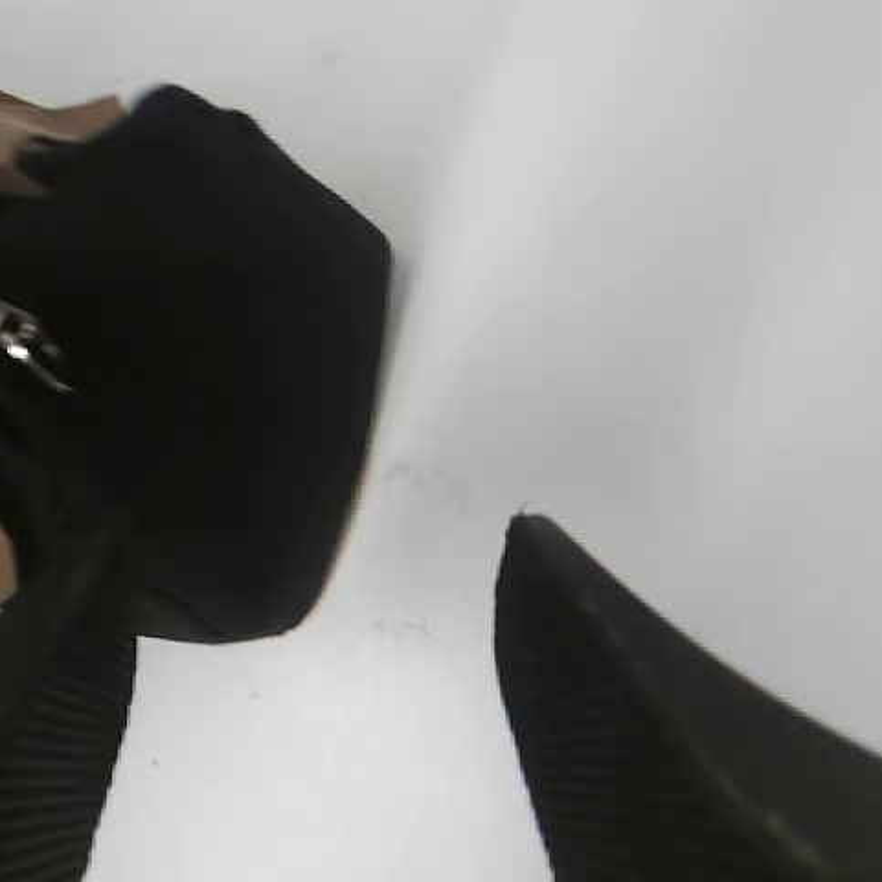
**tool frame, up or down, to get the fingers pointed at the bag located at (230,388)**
The gripper should go down.

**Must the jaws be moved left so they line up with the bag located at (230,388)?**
yep

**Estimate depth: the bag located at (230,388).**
Depth: 0.248m.

